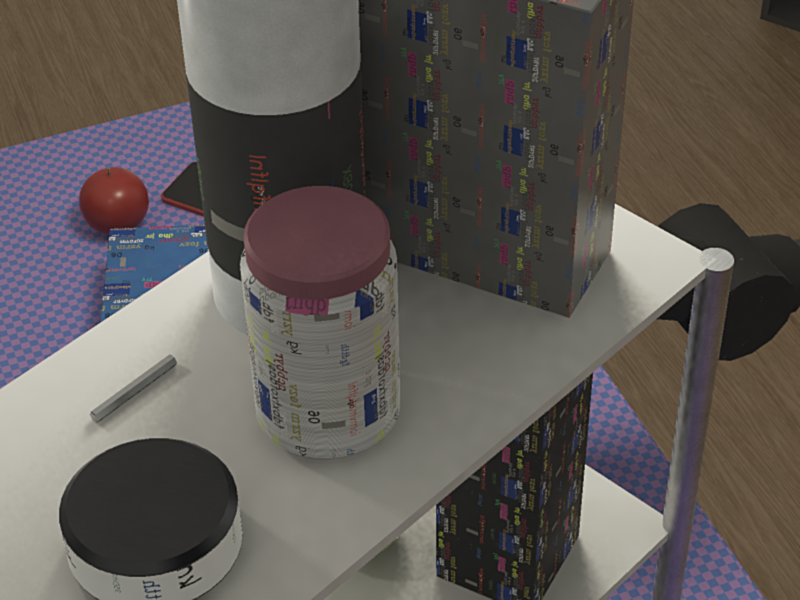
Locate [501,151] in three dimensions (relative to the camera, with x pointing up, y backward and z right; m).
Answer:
(0.077, -0.894, 0.053)

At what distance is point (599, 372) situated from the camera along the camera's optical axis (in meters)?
1.593

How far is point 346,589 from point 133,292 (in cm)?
56.3

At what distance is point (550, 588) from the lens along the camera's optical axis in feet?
3.641

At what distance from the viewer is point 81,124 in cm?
312.3

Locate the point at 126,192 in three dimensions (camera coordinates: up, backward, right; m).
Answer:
(0.107, -1.705, -0.271)

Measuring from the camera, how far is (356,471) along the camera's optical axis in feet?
2.859

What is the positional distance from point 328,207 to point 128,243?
0.850 m

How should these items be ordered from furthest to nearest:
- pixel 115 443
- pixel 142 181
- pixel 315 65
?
pixel 142 181 > pixel 115 443 > pixel 315 65

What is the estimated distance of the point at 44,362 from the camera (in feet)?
3.058

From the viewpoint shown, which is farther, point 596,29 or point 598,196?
point 598,196

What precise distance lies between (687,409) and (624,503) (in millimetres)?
126

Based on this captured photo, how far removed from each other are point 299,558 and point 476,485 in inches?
8.89

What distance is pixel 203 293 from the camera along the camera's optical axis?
0.970 meters

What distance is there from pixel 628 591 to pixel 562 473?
0.399 m

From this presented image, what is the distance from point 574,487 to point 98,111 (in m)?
2.219

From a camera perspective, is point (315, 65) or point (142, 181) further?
point (142, 181)

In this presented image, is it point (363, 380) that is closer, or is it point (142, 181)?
point (363, 380)

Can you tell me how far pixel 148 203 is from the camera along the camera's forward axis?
173.5 centimetres

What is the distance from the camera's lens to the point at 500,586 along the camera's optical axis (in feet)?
3.576

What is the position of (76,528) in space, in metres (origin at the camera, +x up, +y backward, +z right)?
(-0.107, -0.802, -0.151)

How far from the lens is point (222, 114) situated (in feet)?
2.762

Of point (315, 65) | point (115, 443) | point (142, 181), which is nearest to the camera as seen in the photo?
point (315, 65)
